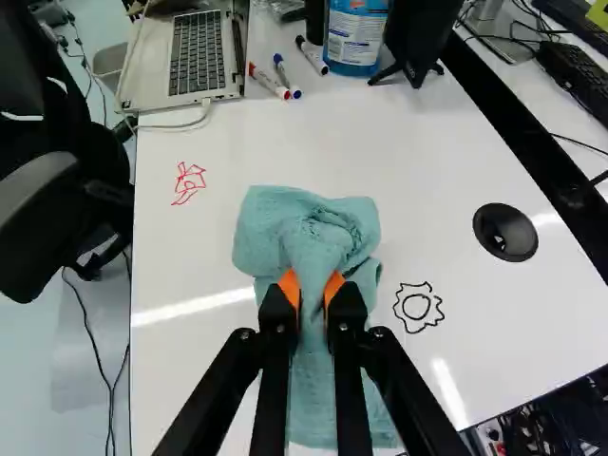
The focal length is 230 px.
**Question:** whats closer to the camera the spot at pixel (98, 300) or the spot at pixel (375, 269)
**Answer:** spot at pixel (375, 269)

**Question:** whats closer to the camera the spot at pixel (302, 279) or the spot at pixel (328, 46)
**Answer:** spot at pixel (302, 279)

**Question:** whats closer to the camera the spot at pixel (308, 218) or the spot at pixel (468, 273)
**Answer:** spot at pixel (308, 218)

**Question:** Estimate how far from the lens the spot at pixel (291, 105) is. Give it in cm. Just the number.
**Answer:** 40.7

**Question:** Can you measure the spot at pixel (308, 218) to the spot at pixel (302, 279)? Give it in cm. Just the number.
**Answer:** 6.9

